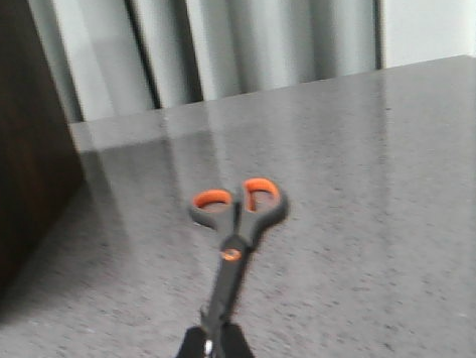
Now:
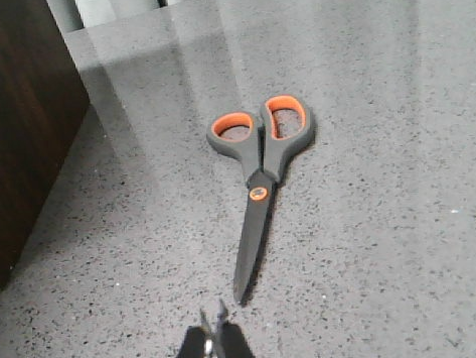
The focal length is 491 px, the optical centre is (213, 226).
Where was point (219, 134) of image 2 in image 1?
[199, 206]
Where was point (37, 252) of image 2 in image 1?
[15, 301]
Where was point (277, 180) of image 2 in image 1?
[249, 245]
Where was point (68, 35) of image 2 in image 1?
[71, 126]
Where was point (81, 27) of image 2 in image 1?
[82, 120]
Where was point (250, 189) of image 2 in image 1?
[223, 251]
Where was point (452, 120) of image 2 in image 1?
[408, 206]
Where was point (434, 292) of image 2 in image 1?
[388, 344]
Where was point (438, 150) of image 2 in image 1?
[395, 229]
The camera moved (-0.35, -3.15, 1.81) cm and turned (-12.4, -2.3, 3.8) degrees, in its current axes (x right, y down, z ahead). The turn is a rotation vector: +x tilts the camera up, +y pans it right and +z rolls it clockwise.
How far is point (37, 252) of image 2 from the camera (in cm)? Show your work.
Match in image 1: (15, 301)
Lens distortion: small
Corrected for the turn = (15, 301) rotated by (12.4, 2.3, -3.8) degrees = (42, 206)
Shift in y = 206 - 252 = -46 px
Pixels from centre = 206 - 226 = -20 px
Depth = (focal length * move down - pixels from centre * move ahead) / shift = (491 * (-3.15) - (-20) * 1.81) / (-46) = (-1546.65 - (-36.2)) / (-46) = -1510.45 / (-46) = 32.8 cm
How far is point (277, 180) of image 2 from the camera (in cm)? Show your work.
Match in image 1: (249, 245)
Lens distortion: small
Corrected for the turn = (249, 245) rotated by (12.4, 2.3, -3.8) degrees = (267, 135)
Shift in y = 135 - 180 = -45 px
Pixels from centre = 135 - 226 = -91 px
Depth = (focal length * move down - pixels from centre * move ahead) / shift = (491 * (-3.15) - (-91) * 1.81) / (-45) = (-1546.65 - (-164.71)) / (-45) = -1381.94 / (-45) = 30.7 cm
